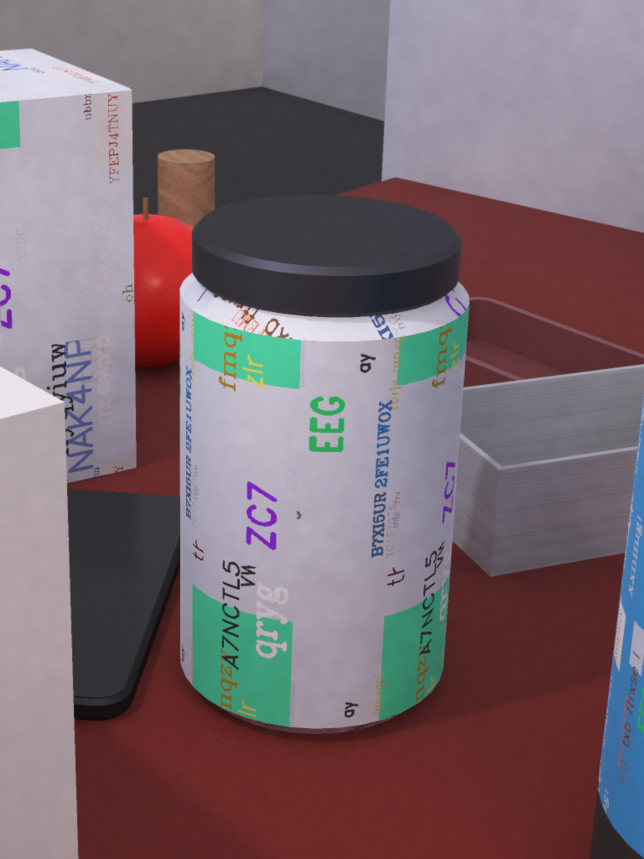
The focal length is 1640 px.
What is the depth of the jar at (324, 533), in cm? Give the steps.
True size ≈ 16.9 cm
Edge pixels: (324, 195), (324, 733)
Size in pixels = 733 − 195 = 538 px
Distance from the camera = focal length × true size ÷ size in pixels = 1640 × 16.9 ÷ 538 = 51.5 cm
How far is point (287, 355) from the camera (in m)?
0.462
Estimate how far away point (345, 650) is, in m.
0.499
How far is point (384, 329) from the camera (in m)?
0.463
